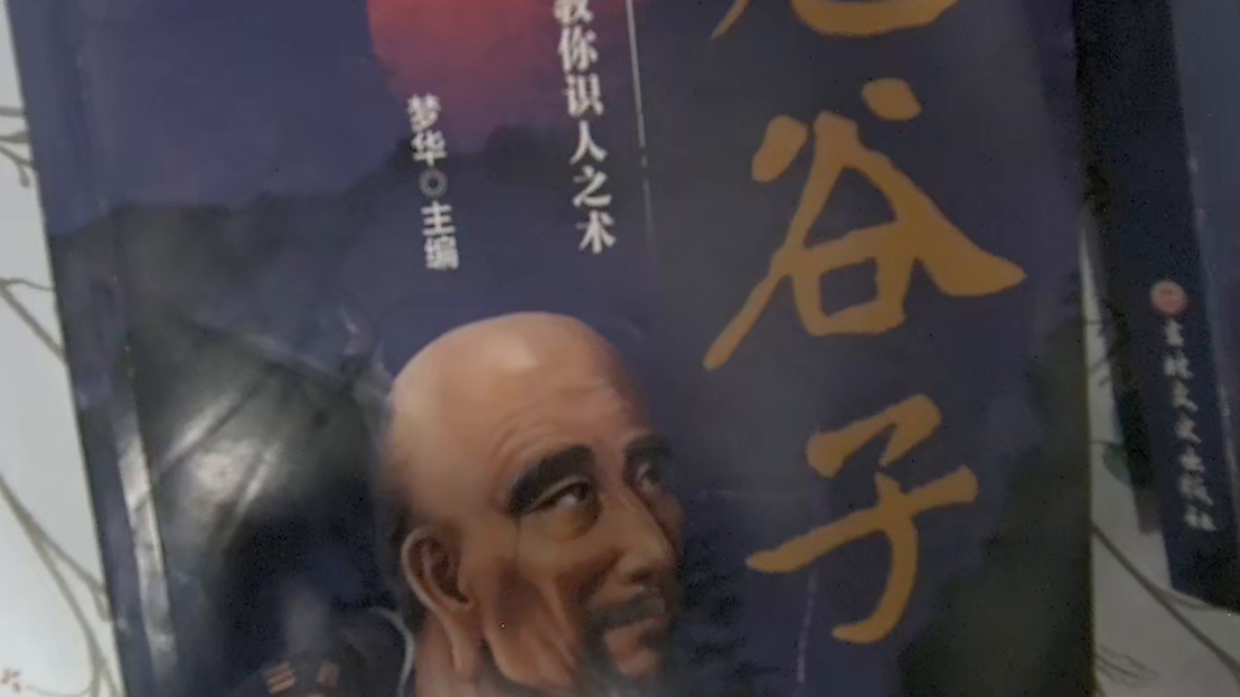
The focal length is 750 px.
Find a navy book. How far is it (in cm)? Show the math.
Location: (545, 11)
Opposite edges: (69, 354), (1082, 354)
Apparent size = 1082 - 69 = 1013 px
Actual size ≈ 14.4 cm
Distance = focal length × actual size / apparent size = 750 × 14.4 / 1013 = 10.7 cm
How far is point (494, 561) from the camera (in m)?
0.11
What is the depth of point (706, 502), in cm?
10.8
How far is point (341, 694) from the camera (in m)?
0.11
